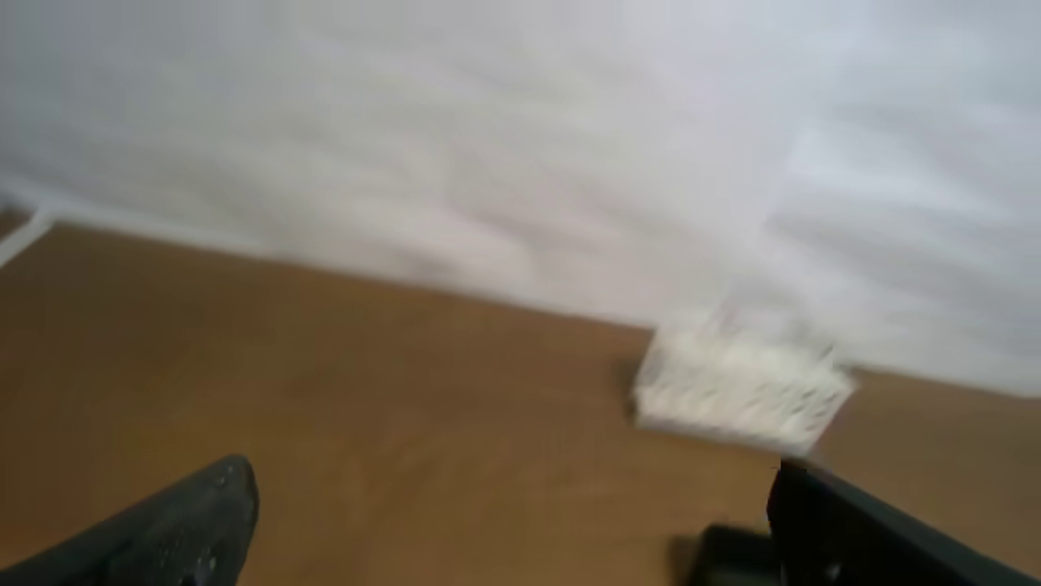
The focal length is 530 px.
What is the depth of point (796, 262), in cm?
62.8
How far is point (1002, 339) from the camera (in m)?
0.667
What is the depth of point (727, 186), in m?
0.584
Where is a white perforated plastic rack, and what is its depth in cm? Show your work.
Pixel: (742, 383)
Opposite edges: (644, 363), (844, 400)
Size in the image = sqrt((844 - 644)^2 + (400 - 363)^2) = 203 px
Physical size ≈ 18.5 cm
Depth = focal length * physical size / size in the image = 530 * 18.5 / 203 = 48.3 cm
